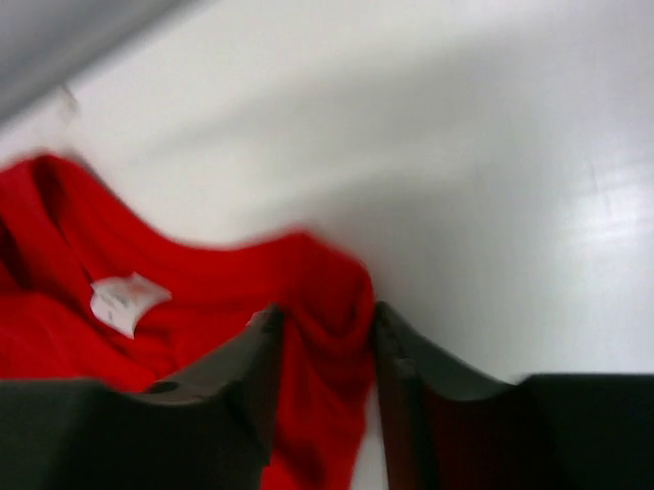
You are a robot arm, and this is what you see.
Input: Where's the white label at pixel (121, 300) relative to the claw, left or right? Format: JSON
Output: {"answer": "left"}
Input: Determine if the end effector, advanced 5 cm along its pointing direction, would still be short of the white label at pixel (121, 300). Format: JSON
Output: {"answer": false}
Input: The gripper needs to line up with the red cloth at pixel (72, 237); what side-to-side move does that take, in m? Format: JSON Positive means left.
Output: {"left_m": 0.125}
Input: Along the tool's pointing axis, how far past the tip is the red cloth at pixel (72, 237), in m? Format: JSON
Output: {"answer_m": 0.053}
